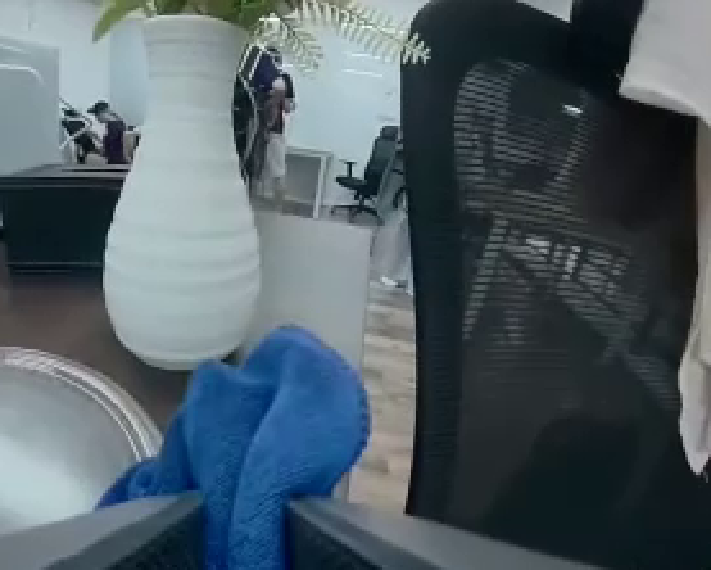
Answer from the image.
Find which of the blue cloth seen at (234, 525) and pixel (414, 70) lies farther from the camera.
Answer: pixel (414, 70)
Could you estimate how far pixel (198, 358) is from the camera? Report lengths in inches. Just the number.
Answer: 8.4
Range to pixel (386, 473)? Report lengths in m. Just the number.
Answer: 1.158
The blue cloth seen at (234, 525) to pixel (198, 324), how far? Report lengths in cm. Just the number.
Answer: 14.7
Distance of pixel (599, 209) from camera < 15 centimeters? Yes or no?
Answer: No.
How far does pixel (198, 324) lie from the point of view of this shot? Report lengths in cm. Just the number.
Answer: 20.3
